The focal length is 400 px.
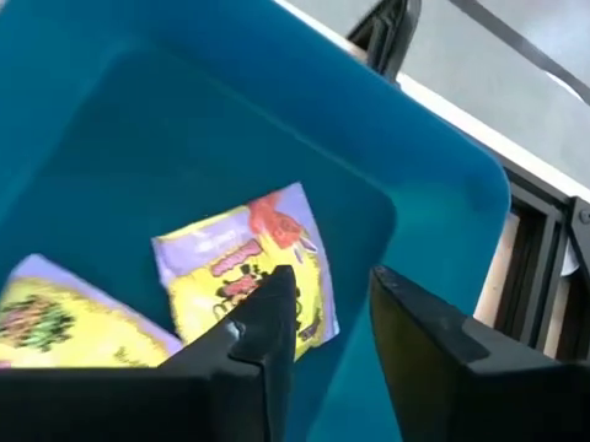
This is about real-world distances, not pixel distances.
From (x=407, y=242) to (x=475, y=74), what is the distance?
4.732ft

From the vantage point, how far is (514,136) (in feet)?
4.744

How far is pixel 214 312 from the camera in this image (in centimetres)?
17.5

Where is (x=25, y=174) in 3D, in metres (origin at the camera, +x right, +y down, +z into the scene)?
(-0.110, -0.019, 0.165)

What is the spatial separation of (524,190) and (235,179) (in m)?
0.168

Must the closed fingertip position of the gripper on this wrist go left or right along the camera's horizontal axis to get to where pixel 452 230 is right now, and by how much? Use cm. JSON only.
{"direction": "right", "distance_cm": 6.0}

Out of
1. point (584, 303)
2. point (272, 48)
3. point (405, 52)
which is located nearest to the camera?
point (272, 48)

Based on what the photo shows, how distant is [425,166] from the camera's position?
0.610 feet

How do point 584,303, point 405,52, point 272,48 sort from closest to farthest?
point 272,48 → point 405,52 → point 584,303

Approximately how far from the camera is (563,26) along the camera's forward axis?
5.210ft

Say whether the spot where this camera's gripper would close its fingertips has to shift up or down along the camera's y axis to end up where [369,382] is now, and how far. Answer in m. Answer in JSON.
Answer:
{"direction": "down", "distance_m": 0.058}

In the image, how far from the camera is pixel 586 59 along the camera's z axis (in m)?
1.618

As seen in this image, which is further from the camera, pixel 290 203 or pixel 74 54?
pixel 290 203

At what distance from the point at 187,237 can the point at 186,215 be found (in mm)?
15

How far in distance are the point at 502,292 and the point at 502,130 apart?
4.570 ft

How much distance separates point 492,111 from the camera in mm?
1422

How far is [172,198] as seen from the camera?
0.187 metres

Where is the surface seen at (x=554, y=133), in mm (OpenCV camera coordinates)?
(1010, -341, 1517)

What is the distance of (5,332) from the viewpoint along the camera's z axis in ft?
0.460

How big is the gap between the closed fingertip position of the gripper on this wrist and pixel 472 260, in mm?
85

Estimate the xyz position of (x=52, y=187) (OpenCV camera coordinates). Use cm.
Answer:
(-10.2, -1.4, 17.0)

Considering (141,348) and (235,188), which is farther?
(235,188)

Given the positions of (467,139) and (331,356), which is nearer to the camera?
(467,139)

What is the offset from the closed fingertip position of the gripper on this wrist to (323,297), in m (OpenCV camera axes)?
(0.001, 0.019, 0.086)

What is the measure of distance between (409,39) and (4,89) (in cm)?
16.8

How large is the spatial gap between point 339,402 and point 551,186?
0.179 m

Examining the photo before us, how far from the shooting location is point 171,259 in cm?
17.4
